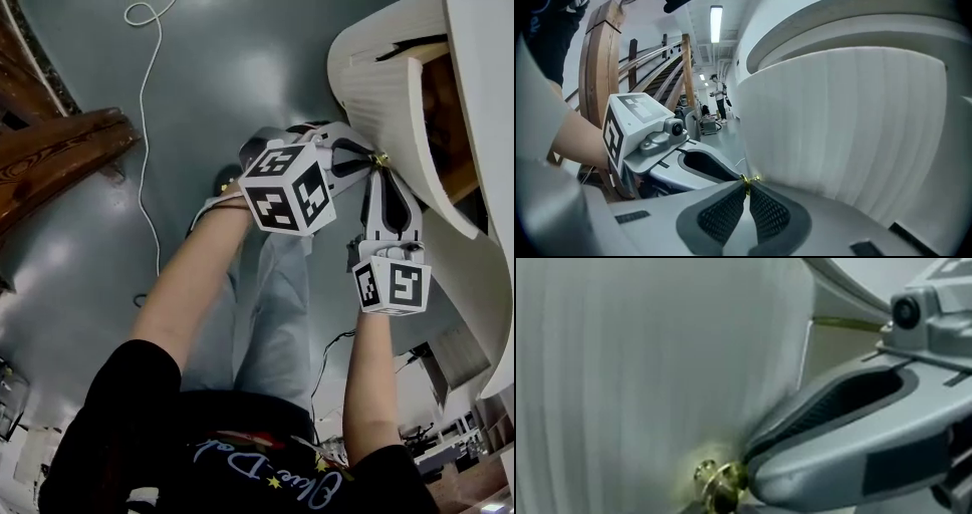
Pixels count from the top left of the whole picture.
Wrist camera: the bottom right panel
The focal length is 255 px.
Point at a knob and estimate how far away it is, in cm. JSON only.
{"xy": [716, 484], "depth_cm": 9.4}
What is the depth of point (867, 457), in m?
0.079
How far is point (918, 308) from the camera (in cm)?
11.4
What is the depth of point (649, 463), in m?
0.091
